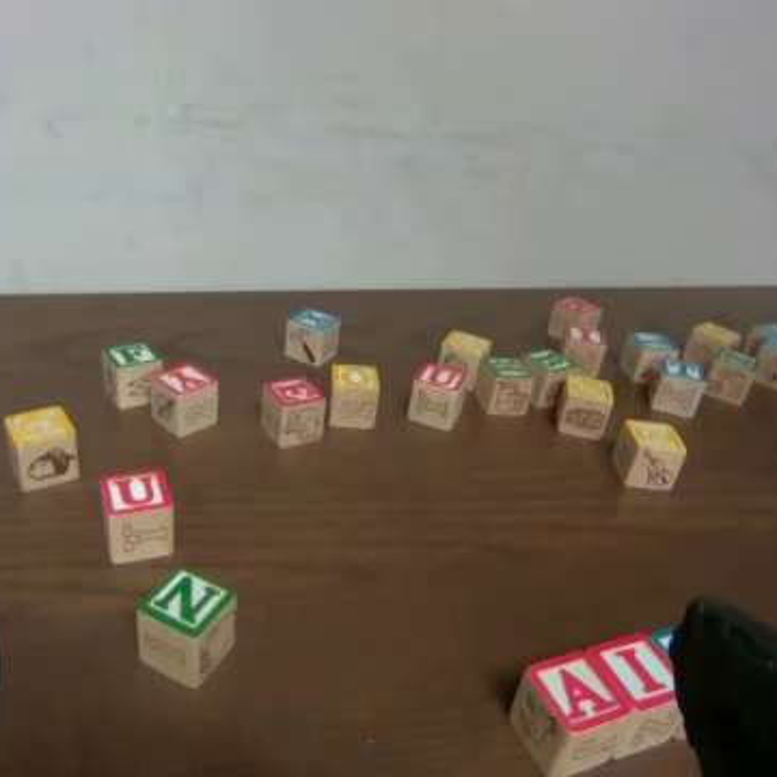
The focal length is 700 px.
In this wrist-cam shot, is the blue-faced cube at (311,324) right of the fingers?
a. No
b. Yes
a.

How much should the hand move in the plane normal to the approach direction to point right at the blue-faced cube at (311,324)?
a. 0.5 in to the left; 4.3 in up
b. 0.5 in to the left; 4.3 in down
b.

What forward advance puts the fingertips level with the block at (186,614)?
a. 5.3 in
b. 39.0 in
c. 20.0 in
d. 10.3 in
a.

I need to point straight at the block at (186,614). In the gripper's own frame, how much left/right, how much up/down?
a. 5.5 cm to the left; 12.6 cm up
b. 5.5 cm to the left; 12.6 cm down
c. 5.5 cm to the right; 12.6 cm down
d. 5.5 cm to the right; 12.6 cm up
b.

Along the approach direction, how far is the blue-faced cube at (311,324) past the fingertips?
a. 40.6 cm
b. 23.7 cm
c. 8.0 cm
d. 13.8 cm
a.

